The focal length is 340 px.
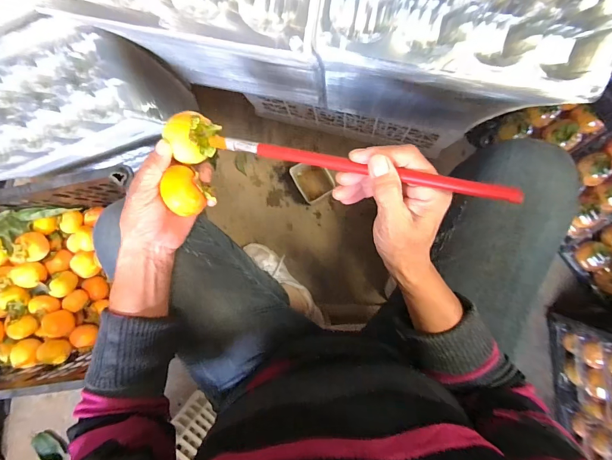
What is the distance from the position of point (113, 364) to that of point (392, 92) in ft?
1.64

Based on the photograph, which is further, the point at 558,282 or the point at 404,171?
the point at 558,282

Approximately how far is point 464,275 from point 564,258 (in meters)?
0.48

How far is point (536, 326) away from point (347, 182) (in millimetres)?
734

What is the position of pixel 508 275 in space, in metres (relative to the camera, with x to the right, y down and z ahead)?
(0.221, 0.050, 0.369)

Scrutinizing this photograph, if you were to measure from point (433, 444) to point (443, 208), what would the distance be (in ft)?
0.60

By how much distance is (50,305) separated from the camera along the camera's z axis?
2.312 feet

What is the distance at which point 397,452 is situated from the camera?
26.2cm

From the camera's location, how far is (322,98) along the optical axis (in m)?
0.60

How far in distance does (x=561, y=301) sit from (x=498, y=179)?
592 millimetres

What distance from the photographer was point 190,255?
17.88 inches

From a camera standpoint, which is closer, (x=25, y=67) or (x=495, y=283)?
(x=495, y=283)

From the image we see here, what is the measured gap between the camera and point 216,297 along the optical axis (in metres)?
0.45

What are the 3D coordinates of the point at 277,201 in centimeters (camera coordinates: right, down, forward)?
(-6.9, -6.8, 80.9)

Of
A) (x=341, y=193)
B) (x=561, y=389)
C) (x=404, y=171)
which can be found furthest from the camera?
(x=561, y=389)

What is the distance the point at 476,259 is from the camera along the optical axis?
0.39m

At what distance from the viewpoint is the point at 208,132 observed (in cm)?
34.1

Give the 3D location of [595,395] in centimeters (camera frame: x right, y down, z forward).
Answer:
(54.2, 31.1, 63.5)

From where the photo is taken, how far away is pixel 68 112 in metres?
0.50

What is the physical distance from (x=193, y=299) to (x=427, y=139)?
53.6cm

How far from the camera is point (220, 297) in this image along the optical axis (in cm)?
45.5

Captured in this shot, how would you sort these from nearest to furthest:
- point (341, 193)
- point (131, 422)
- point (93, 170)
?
point (341, 193) → point (131, 422) → point (93, 170)

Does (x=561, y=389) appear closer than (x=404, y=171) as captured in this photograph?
No
